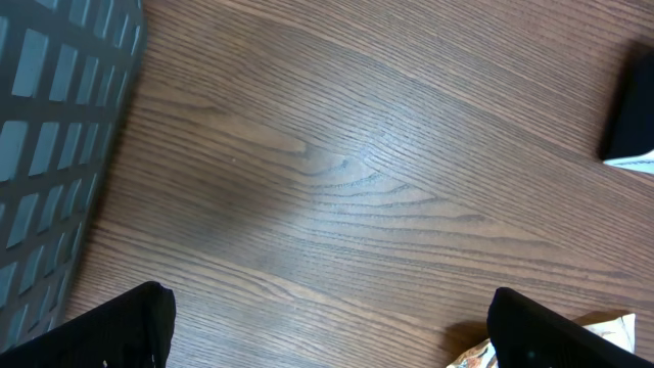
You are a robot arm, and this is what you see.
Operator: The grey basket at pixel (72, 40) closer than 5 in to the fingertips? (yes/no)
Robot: No
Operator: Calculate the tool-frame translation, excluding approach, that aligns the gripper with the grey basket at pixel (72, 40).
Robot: 4.5 in left, then 2.6 in up
